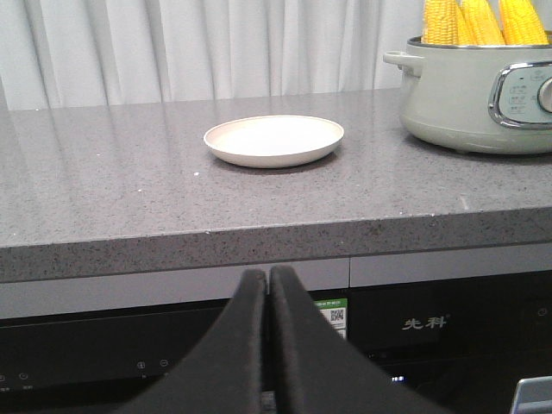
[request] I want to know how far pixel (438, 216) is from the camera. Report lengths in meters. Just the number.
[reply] 0.415
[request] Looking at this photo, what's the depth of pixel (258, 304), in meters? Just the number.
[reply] 0.095
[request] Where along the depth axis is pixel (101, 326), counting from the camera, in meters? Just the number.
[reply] 0.449
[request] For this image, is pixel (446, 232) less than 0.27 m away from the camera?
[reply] No
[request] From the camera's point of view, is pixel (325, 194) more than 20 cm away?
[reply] Yes
